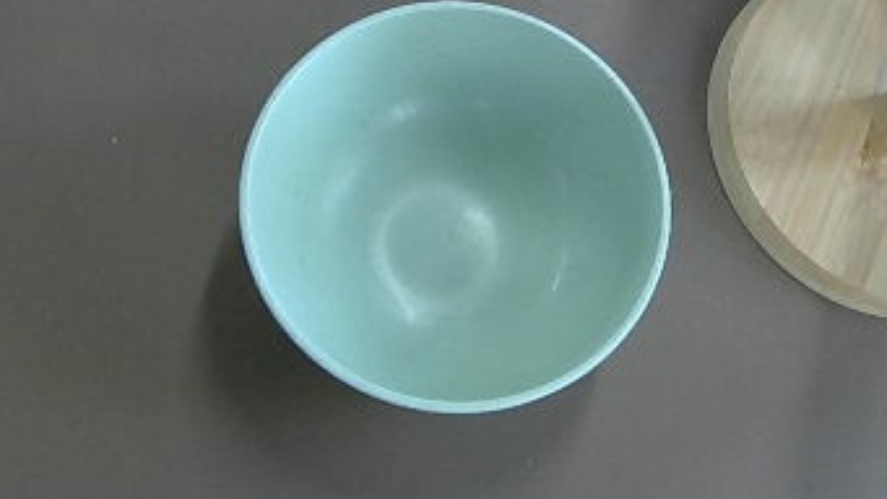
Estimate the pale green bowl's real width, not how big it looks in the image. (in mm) 133 mm
